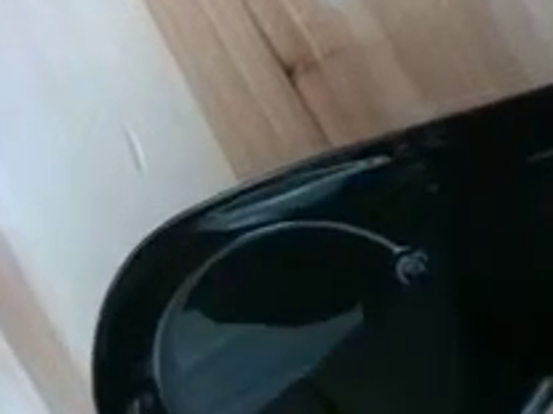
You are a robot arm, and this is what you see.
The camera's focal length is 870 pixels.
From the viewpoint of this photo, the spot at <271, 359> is 106 millimetres away.
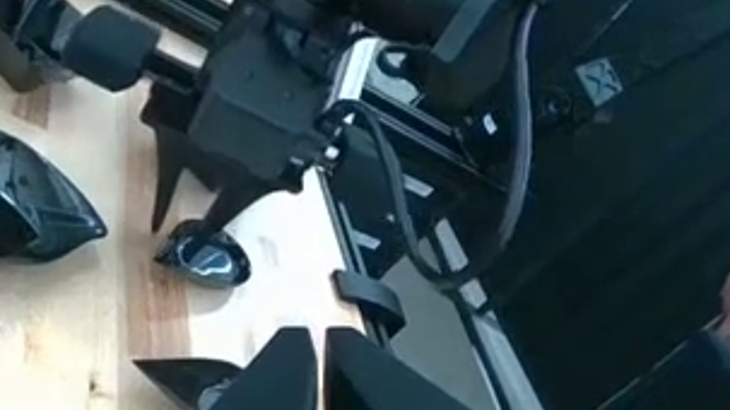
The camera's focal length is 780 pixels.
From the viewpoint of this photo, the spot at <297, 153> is 385 millimetres away.
